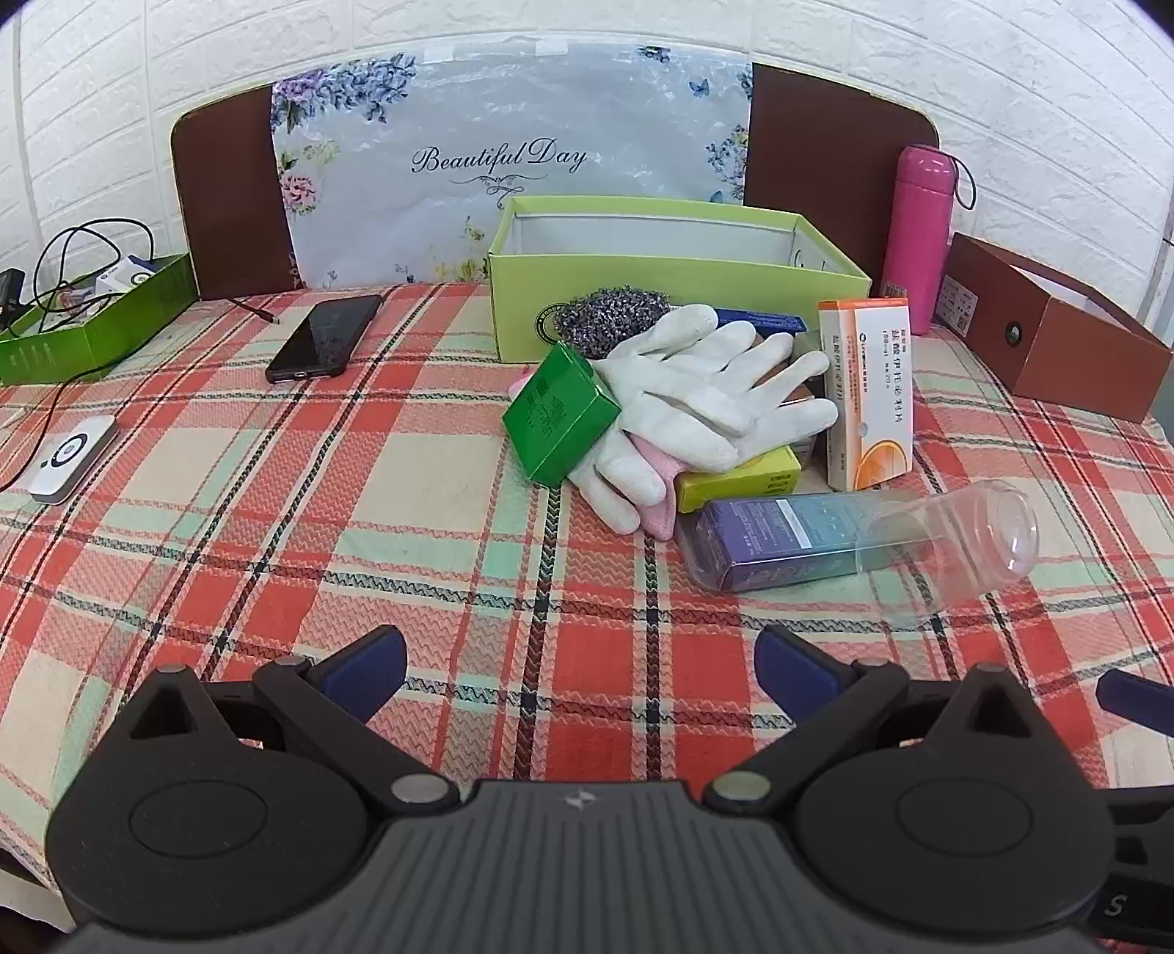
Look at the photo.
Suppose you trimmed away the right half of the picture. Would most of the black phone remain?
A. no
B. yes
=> B
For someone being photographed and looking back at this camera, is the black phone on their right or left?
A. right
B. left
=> A
